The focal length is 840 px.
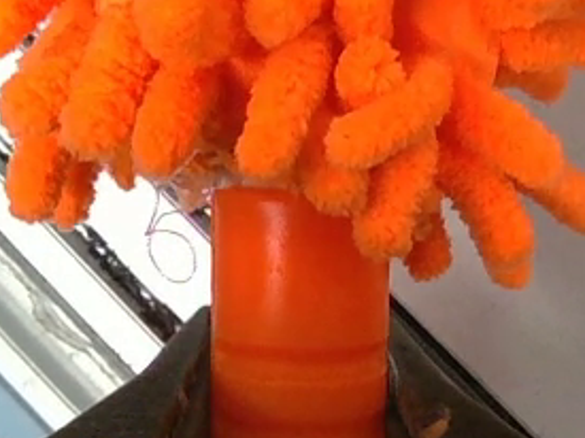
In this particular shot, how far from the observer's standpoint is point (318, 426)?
10.8cm

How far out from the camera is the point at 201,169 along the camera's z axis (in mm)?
106

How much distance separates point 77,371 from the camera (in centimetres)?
23.3

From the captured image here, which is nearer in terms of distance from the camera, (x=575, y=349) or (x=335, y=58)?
(x=335, y=58)

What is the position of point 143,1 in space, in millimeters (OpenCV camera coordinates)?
(-15, -23, 88)

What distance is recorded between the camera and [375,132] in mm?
91

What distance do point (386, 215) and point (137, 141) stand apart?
0.03 m

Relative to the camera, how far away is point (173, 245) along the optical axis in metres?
0.23

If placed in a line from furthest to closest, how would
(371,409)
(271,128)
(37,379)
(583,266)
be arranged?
(37,379)
(583,266)
(371,409)
(271,128)

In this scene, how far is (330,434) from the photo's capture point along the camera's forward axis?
109mm

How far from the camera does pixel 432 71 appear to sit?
9.5 cm

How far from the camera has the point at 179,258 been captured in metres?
0.23

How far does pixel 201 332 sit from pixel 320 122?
50 mm

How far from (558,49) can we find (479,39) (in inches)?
0.53

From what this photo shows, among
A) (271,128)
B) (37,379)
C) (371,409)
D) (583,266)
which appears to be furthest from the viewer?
(37,379)

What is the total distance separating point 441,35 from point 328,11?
0.01m

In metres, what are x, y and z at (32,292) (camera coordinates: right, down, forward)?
(-0.072, 0.020, 0.235)

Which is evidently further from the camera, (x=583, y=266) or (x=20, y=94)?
(x=583, y=266)

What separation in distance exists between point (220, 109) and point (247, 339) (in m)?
0.03

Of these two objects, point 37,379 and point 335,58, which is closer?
point 335,58

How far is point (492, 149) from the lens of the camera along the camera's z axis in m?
0.10

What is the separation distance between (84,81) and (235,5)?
0.02 m

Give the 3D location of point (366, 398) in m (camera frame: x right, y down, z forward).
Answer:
(0.010, 0.024, 0.112)
